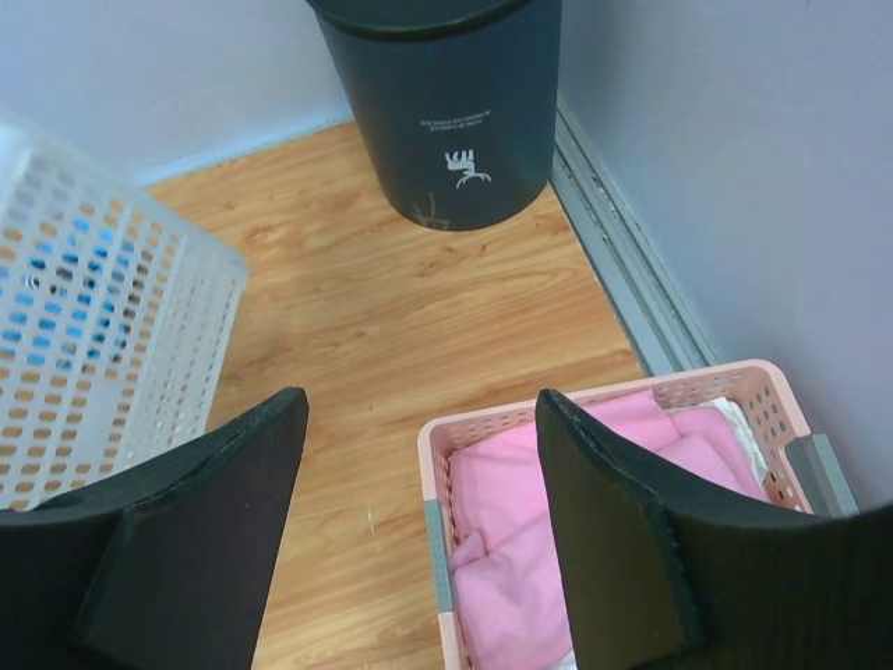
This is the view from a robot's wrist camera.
[request] Quick one: is the pink basket at (509, 572) leftward of the tool tip?
A. No
B. Yes
[reply] A
[request] How much more must the gripper move forward for its fingers to be level with the pink basket at (509, 572)?
A. 4.3 centimetres
B. 2.7 centimetres
[reply] A
